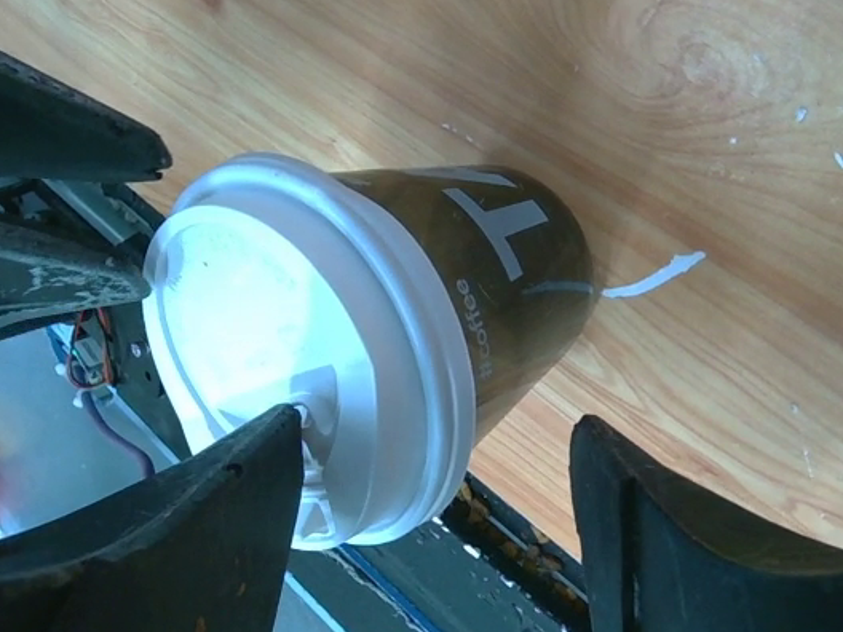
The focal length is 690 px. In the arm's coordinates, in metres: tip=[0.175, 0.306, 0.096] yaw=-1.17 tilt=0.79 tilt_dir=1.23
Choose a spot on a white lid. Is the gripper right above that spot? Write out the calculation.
White lid: at (302, 316)
Going straight down, the gripper lands at: (435, 420)
Offset right in the picture ≈ -0.012 m
Offset up in the picture ≈ 0.028 m
Picture right, in the arm's axes = (cos(yaw), sin(yaw)) = (cos(-1.17), sin(-1.17)) = (0.390, -0.921)
Picture up, in the arm's axes = (-sin(yaw), cos(yaw)) = (0.921, 0.390)
Move = offset right · picture right + offset up · picture up = -0.012 · (0.390, -0.921) + 0.028 · (0.921, 0.390) = (0.021, 0.022) m
Target = tip + move = (0.175, 0.306) + (0.021, 0.022) = (0.196, 0.328) m
Distance to move = √(0.021² + 0.022²) = 0.030 m
Lined up (within 0.02 m)? 0.030 ≥ 0.02, so no
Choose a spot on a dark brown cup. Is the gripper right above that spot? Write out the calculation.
Dark brown cup: at (490, 222)
Going straight down, the gripper lands at: (435, 420)
Offset right in the picture ≈ -0.006 m, after correcting for the viewing angle (in raw pixels, the point is right of the landing spot)
Offset up in the picture ≈ 0.037 m
Picture right, in the arm's axes = (cos(yaw), sin(yaw)) = (cos(-1.17), sin(-1.17)) = (0.390, -0.921)
Picture up, in the arm's axes = (-sin(yaw), cos(yaw)) = (0.921, 0.390)
Move = offset right · picture right + offset up · picture up = -0.006 · (0.390, -0.921) + 0.037 · (0.921, 0.390) = (0.032, 0.020) m
Target = tip + move = (0.175, 0.306) + (0.032, 0.020) = (0.207, 0.326) m
Distance to move = √(0.032² + 0.020²) = 0.038 m
Lined up (within 0.02 m)? 0.038 ≥ 0.02, so no
